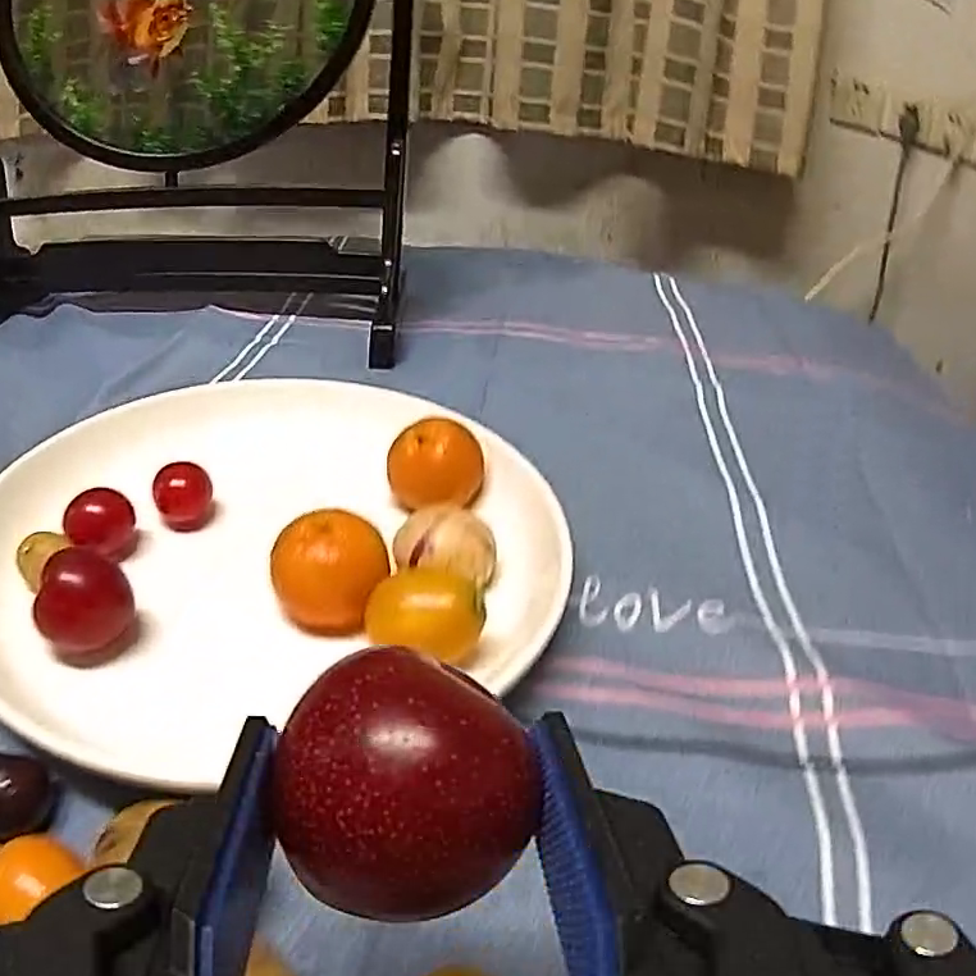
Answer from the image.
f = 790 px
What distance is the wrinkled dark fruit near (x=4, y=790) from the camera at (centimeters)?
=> Maybe 21.2 cm.
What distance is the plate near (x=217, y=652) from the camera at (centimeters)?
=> Maybe 28.9 cm.
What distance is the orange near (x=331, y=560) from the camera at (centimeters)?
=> Maybe 28.3 cm.
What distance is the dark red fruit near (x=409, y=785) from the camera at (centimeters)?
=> Maybe 9.8 cm.
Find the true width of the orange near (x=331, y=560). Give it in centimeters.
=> My estimate is 3.9 cm.
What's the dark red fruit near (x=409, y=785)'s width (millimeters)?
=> 37 mm, roughly.
